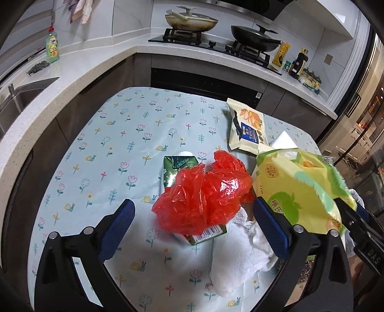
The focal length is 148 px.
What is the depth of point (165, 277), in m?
0.135
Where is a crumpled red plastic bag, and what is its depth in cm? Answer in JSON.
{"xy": [204, 195], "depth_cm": 11.5}
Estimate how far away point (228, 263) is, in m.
0.144
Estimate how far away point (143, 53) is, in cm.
55.1
